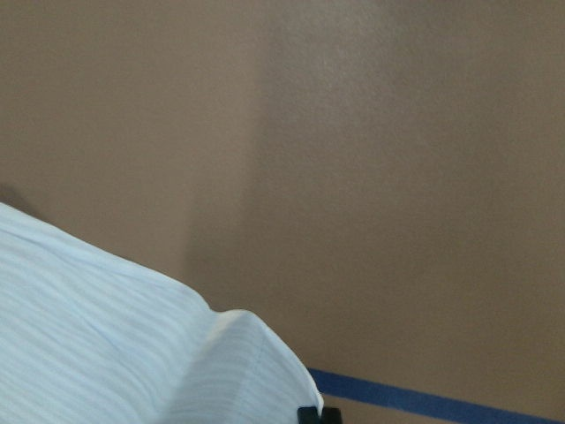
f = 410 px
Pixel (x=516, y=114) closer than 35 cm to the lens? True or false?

True.

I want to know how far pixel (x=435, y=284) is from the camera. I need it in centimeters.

18.5 cm, roughly.

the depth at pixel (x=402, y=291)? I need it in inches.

7.3 in from the camera.

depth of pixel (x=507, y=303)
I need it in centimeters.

About 18.4 cm.

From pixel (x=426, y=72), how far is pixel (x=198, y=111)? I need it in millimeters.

It comes to 109 mm.

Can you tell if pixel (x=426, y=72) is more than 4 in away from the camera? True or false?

True.

